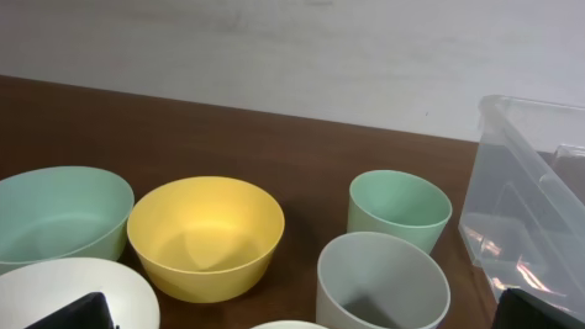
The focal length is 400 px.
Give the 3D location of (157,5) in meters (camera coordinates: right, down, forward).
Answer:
(-0.190, -0.224, 0.575)

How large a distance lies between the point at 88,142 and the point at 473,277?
457 mm

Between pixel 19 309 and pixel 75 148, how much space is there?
277mm

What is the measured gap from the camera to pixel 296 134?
0.572 m

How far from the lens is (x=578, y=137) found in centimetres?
37.2

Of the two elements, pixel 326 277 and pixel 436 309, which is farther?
pixel 326 277

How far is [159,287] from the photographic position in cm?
30.2

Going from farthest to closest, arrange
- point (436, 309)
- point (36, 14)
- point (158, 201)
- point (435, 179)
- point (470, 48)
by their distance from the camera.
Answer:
1. point (36, 14)
2. point (470, 48)
3. point (435, 179)
4. point (158, 201)
5. point (436, 309)

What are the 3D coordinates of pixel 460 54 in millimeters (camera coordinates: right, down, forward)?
(236, -153, 551)

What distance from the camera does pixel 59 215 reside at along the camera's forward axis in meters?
0.365

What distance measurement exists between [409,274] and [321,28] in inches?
15.80

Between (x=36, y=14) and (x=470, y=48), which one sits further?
(x=36, y=14)

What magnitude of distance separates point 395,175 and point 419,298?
11.5cm

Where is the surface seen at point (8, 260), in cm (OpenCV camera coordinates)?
(-22.2, 7.5, 31.9)

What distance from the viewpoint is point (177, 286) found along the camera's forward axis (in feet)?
0.931

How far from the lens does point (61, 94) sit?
0.619 metres

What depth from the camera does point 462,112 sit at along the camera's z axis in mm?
590

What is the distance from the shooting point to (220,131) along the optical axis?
557 millimetres

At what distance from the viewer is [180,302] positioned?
301 millimetres

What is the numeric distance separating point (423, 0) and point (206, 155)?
34.8 centimetres

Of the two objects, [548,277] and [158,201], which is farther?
[158,201]

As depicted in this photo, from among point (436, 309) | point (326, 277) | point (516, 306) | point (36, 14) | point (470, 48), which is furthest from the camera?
point (36, 14)

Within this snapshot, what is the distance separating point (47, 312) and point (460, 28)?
0.549 m
